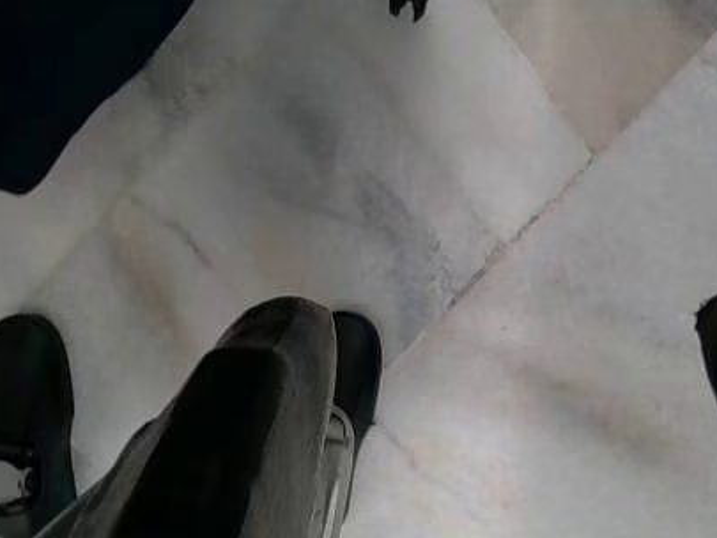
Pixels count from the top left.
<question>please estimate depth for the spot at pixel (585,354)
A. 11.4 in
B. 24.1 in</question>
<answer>B. 24.1 in</answer>
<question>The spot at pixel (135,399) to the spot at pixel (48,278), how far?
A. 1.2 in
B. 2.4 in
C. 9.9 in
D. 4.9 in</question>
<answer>D. 4.9 in</answer>
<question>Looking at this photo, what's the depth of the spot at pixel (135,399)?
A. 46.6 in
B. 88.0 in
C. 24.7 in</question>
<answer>C. 24.7 in</answer>
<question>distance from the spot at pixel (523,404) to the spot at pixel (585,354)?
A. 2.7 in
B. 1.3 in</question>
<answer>A. 2.7 in</answer>
